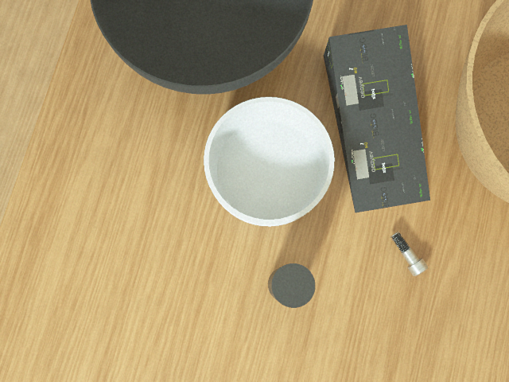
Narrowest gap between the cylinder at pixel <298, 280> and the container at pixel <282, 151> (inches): 1.1
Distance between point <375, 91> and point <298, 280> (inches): 6.2
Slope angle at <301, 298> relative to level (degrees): 0
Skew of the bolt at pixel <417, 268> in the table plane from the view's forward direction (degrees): 34
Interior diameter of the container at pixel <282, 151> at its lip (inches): 3.2
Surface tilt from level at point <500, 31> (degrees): 73
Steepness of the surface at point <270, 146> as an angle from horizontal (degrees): 0
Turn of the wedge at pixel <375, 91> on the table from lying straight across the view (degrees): 80
